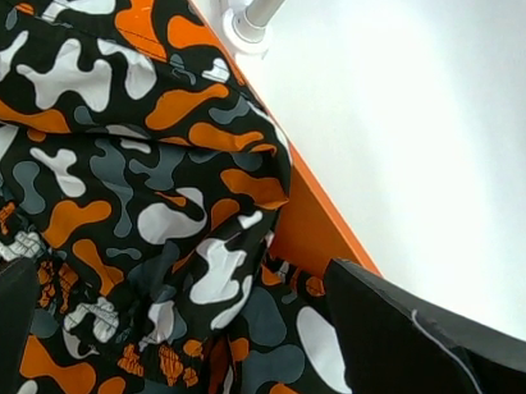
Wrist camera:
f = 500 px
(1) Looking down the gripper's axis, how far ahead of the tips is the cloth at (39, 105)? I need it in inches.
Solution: 5.2 in.
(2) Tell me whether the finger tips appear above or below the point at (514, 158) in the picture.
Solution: Below.
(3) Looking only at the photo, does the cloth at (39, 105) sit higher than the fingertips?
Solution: Yes.
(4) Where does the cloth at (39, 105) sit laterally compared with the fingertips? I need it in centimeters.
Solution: Left by 8.1 cm.
